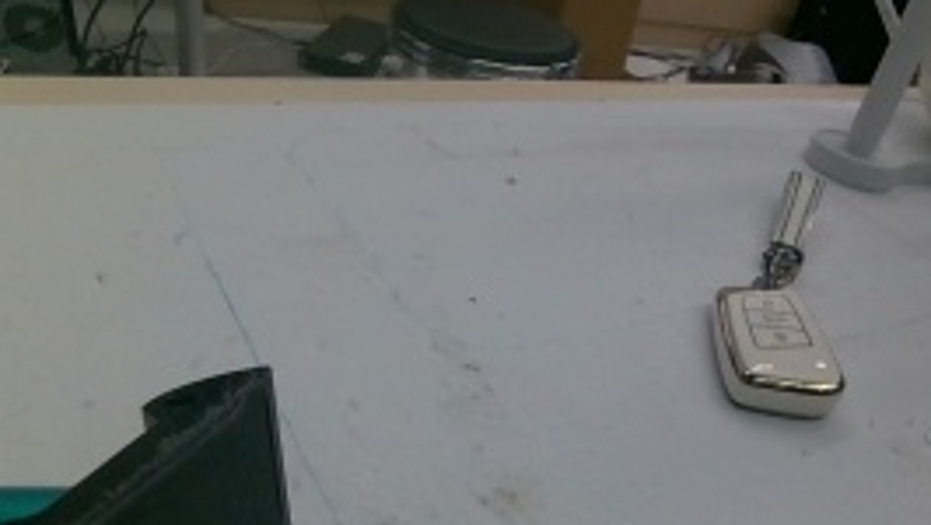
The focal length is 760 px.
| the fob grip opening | 4.0cm |
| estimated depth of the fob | 26.1cm |
